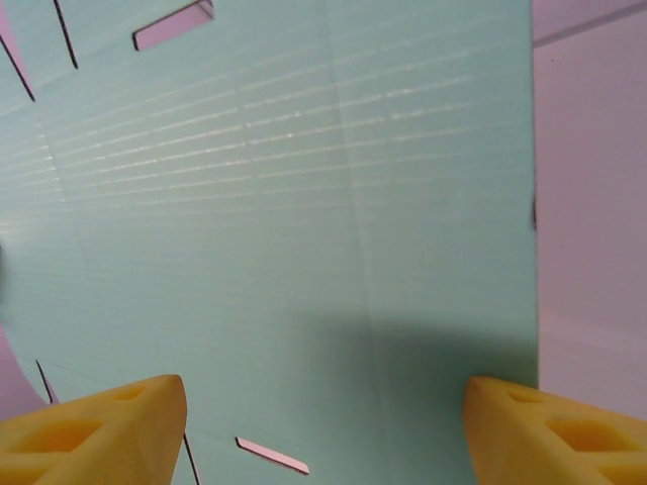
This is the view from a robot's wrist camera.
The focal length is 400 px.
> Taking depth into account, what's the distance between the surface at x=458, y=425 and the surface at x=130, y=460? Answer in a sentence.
Measured point to point, the surface at x=458, y=425 and the surface at x=130, y=460 are 75 millimetres apart.
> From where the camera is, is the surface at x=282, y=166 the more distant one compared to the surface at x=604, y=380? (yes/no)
No
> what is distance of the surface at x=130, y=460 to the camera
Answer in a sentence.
The range from the camera to the surface at x=130, y=460 is 67 millimetres.
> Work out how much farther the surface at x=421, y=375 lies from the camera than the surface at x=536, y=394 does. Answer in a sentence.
The camera's distance to the surface at x=421, y=375 is greater than its distance to the surface at x=536, y=394 by 22 millimetres.
